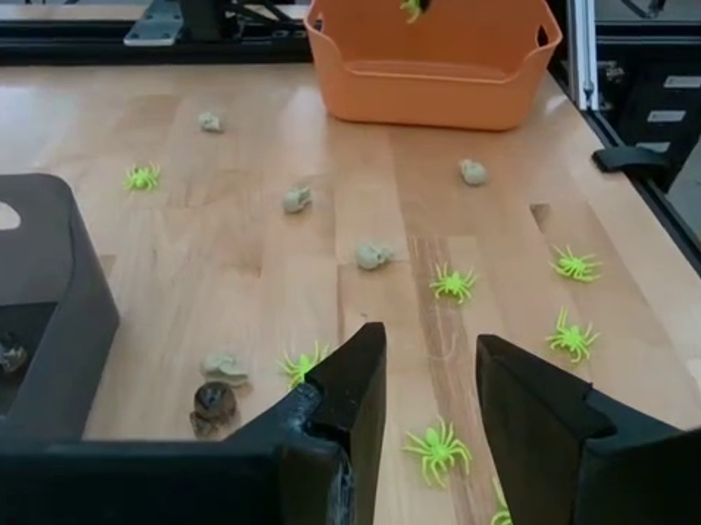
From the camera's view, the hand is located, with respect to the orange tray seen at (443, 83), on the left.
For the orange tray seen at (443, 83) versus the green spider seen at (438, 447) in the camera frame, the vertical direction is up.
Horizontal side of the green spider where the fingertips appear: left
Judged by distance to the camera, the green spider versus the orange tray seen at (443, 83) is closer.
